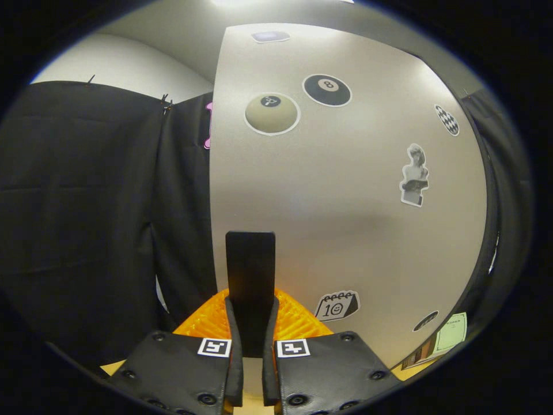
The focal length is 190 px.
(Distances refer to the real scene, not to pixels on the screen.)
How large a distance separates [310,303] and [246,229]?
99 mm

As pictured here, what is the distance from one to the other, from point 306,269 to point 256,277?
5.6 centimetres

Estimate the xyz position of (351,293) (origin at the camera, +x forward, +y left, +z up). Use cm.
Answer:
(14.6, -7.3, -9.0)

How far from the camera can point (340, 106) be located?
0.139 metres

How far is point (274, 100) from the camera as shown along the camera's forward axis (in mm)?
142

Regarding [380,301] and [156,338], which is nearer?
[156,338]

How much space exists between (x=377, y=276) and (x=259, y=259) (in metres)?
0.119

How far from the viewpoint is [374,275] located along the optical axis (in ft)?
0.471

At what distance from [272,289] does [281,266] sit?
1.61 inches

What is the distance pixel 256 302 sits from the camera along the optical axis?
4.11 inches

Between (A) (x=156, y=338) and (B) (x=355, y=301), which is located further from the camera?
(B) (x=355, y=301)

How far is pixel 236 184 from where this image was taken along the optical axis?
14.4cm

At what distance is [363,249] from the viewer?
14.3 centimetres

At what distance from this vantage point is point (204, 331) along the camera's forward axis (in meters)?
0.070

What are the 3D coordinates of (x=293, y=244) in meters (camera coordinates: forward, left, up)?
(0.145, -0.014, -0.034)

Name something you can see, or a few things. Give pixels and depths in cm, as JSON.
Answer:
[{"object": "cabinet door", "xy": [345, 218], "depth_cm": 14.3}]

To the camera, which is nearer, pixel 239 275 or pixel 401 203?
pixel 239 275

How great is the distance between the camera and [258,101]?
142 mm
